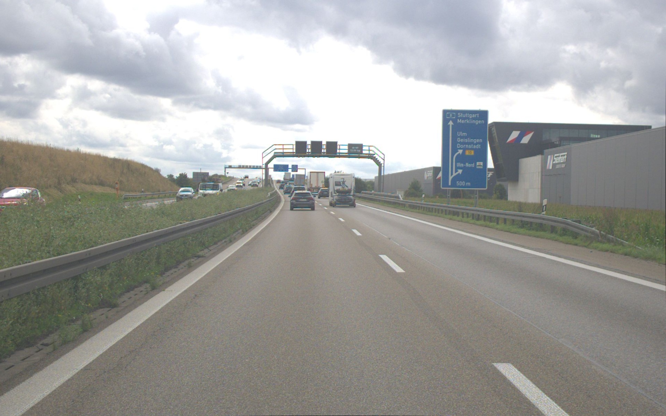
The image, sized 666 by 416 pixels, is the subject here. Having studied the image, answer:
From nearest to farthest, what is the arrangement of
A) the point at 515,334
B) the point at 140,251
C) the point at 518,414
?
the point at 518,414 < the point at 515,334 < the point at 140,251

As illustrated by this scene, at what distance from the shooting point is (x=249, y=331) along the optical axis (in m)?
13.0

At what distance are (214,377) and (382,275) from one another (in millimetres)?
11791

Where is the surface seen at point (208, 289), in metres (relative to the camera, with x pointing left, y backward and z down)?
(1.89, -18.40, 1.33)

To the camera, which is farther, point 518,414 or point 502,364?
point 502,364

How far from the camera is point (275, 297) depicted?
1706cm

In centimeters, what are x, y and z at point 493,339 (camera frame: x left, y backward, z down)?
(-169, -1236, 140)

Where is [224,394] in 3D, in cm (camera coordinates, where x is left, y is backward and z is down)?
(80, -894, 143)

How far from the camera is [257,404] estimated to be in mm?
8593

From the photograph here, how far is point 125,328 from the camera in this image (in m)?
13.3

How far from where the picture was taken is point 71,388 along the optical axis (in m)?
9.20

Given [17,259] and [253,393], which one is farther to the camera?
[17,259]

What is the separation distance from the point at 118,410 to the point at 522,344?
506 centimetres

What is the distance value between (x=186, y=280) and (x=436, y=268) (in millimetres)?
5932

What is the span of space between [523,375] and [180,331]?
4432 mm

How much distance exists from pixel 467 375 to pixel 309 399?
1.75 metres

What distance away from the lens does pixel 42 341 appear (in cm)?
1193

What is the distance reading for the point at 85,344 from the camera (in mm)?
11880

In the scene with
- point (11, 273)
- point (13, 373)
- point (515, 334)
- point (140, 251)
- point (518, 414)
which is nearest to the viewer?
point (518, 414)

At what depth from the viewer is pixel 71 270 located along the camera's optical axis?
1405 centimetres

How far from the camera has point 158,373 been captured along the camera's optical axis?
391 inches

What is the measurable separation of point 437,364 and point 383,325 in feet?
10.4

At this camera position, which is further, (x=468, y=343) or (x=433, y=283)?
(x=433, y=283)
